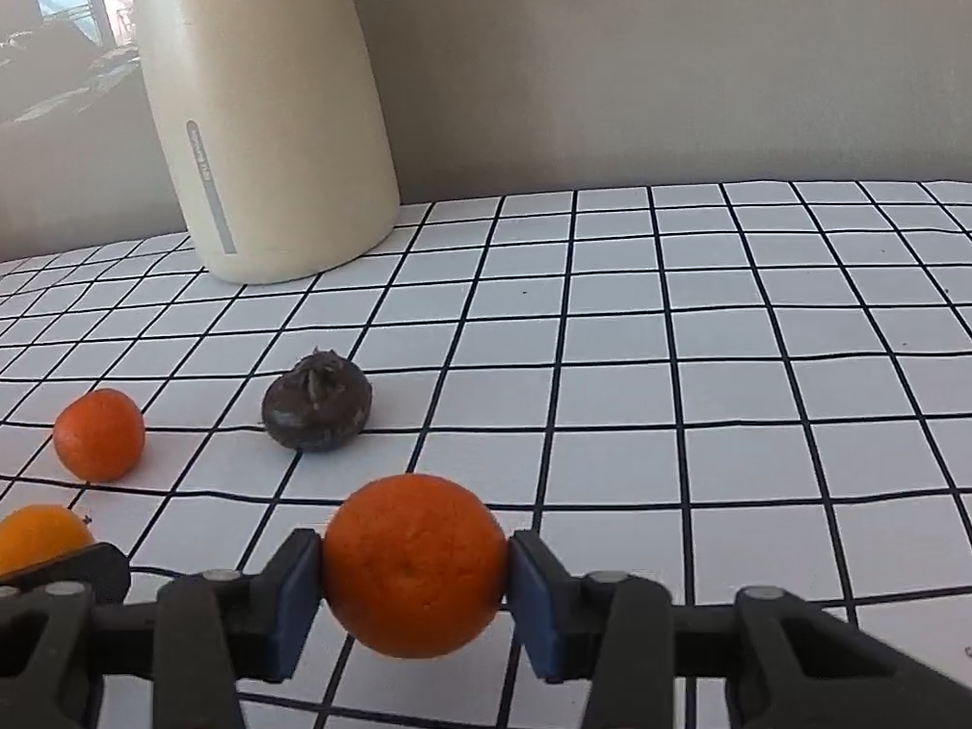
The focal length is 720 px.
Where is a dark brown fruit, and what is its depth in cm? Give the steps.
Position in the image: (318, 402)
Edge pixels: (274, 439), (362, 372)
Span in the image = sqrt((362 - 274)^2 + (439 - 372)^2) = 111 px
Physical span ≈ 4.3 cm
Distance from the camera = focal length * physical span / span in the image = 720 * 4.3 / 111 = 27.9 cm
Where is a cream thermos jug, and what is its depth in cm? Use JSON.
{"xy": [260, 50], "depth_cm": 34.5}
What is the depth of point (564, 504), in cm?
22.9
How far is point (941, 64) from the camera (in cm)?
35.1
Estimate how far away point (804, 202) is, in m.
0.378
